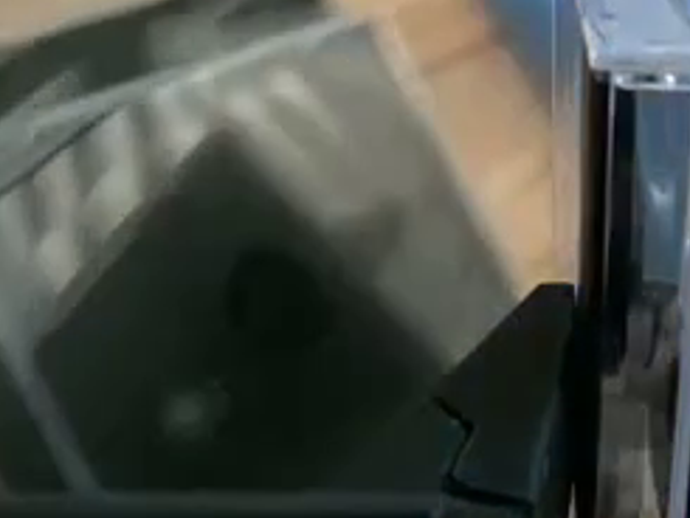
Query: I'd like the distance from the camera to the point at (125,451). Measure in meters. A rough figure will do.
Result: About 0.24 metres
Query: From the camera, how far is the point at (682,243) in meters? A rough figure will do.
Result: About 0.07 metres
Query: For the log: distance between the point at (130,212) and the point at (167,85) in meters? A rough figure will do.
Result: About 0.04 metres
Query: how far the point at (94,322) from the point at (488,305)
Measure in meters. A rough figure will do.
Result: About 0.12 metres
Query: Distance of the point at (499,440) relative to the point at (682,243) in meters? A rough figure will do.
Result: About 0.02 metres
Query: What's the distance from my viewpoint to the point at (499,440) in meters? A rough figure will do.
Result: About 0.07 metres
